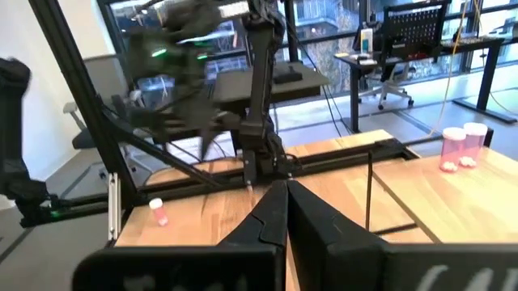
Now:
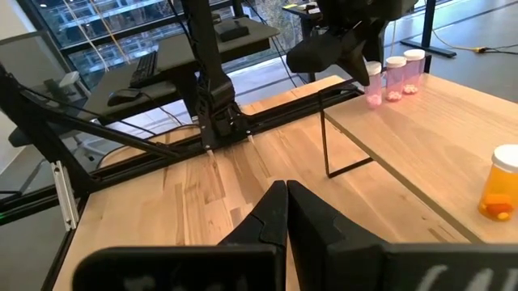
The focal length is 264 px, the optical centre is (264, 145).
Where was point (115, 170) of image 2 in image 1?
[159, 189]
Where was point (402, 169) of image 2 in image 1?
hidden
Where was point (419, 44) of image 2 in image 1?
[474, 105]
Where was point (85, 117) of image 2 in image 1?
[141, 135]
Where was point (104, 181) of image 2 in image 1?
[149, 198]
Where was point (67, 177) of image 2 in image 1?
[119, 189]
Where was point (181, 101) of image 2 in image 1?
[228, 133]
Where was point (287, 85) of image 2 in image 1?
[330, 129]
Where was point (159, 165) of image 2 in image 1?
[200, 191]
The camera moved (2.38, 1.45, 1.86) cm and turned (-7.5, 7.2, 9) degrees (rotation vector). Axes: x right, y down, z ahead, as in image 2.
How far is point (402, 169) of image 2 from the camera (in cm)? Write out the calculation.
Same point in image 1: hidden, so can't triangulate
Estimated depth ≈ 28.4 cm
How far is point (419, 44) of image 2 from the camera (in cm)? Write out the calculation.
Same point in image 1: (474, 105)
Lens distortion: small
Without the rotation = (474, 105) rotated by (7.5, -7.2, -9) degrees = (420, 45)
Parallax in x = 420 − 419 = 1 px, too small to triangulate
Estimated depth ≈ 294.4 cm
